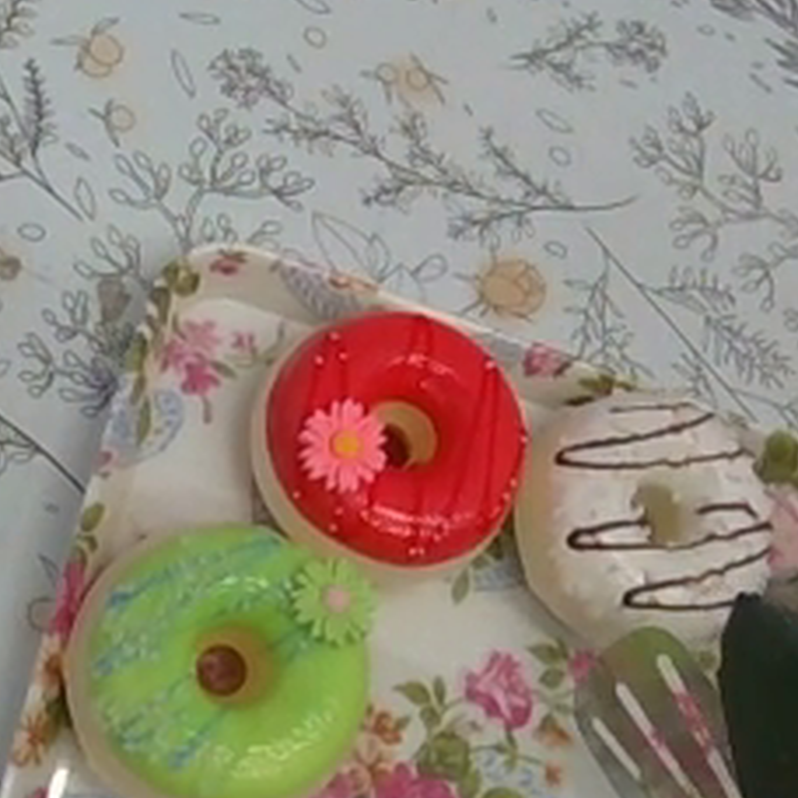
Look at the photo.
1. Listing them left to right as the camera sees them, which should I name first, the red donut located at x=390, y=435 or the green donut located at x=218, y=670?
the green donut
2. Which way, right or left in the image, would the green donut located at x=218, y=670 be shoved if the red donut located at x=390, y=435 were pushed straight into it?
left
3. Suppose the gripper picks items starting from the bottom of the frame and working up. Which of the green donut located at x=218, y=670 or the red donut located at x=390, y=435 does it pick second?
the red donut
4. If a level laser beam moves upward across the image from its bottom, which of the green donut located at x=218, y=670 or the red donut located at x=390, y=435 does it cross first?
the green donut
